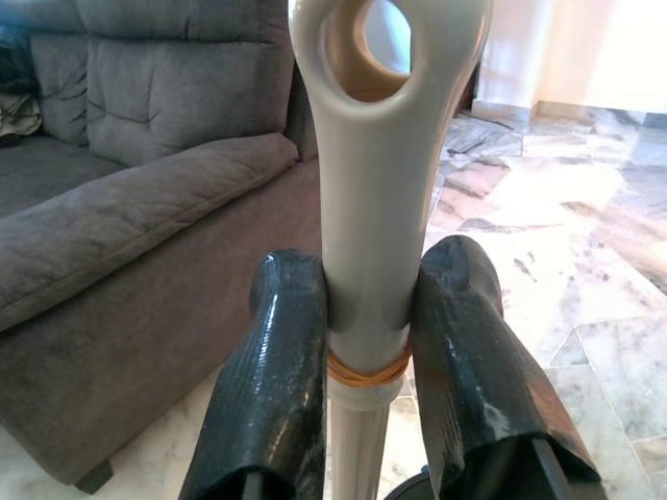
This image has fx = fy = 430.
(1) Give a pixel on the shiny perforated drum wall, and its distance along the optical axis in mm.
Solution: Not found
(2) Tell me which of point x=601, y=366 and point x=367, y=338 is more distant from the lens.
Solution: point x=601, y=366
(3) From where this photo was taken, how far away is the broom handle? Measure in mm.
Solution: 71
